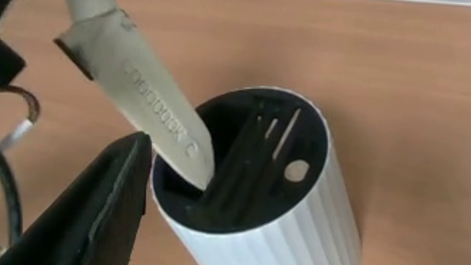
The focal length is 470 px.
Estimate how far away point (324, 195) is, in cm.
37.1
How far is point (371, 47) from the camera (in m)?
0.732
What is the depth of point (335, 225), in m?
0.408
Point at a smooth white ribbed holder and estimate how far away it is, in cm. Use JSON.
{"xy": [266, 231], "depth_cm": 34.5}
